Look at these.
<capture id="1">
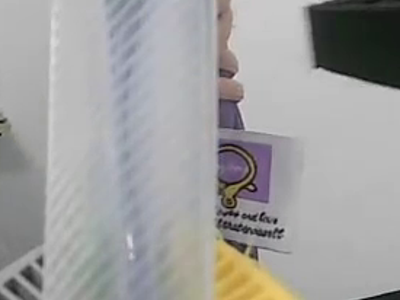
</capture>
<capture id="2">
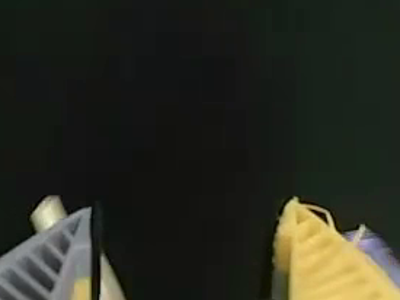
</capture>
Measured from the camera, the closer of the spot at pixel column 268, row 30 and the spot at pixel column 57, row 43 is the spot at pixel column 57, row 43.
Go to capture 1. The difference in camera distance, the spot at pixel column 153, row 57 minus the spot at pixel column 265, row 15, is -44 inches.
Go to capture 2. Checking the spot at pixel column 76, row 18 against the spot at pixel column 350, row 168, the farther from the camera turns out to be the spot at pixel column 350, row 168.
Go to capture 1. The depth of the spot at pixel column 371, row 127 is 41 inches.
